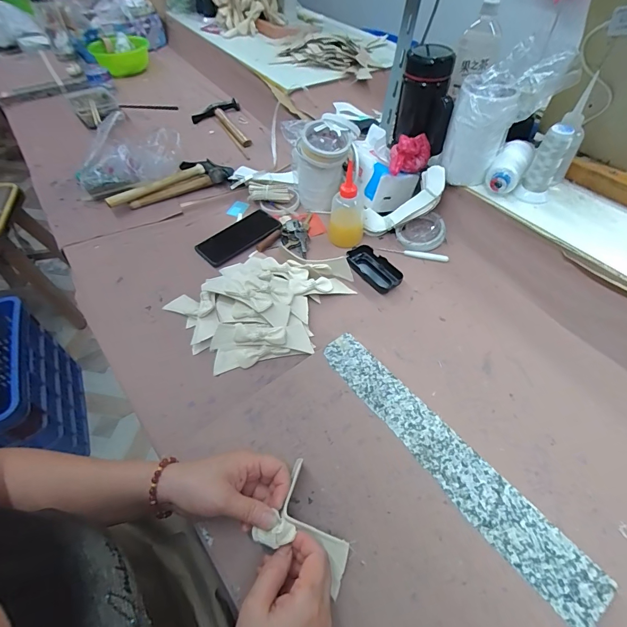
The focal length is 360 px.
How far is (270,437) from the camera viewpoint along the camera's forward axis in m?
0.45

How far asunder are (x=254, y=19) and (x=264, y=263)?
3.613ft

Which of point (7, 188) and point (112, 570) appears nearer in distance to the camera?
point (112, 570)

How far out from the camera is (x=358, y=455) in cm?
43.6

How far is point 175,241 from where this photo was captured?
28.05 inches

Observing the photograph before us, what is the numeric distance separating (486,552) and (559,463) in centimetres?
16.3

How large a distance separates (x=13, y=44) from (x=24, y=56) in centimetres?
11.2

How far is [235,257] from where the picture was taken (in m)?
0.68

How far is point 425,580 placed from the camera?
1.182ft

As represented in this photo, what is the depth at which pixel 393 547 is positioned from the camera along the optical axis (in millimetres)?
377

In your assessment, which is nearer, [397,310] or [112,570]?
[112,570]

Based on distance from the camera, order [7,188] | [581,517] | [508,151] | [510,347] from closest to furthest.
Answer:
[581,517], [510,347], [508,151], [7,188]

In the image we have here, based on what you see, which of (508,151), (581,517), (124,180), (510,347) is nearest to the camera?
(581,517)

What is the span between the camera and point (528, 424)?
485mm

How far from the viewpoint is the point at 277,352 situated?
0.54 m

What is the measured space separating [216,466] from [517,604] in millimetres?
319

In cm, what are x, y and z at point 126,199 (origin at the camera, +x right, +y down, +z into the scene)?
(-38.6, -23.5, 75.0)

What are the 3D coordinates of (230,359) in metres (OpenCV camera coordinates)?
(-0.123, 0.069, 0.540)

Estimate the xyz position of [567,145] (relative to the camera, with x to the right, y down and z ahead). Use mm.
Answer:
(405, -268, 580)

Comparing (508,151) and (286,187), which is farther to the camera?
(286,187)

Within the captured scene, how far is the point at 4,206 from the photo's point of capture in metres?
1.17

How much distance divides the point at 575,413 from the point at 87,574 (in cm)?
55.9

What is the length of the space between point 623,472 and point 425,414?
23.9cm
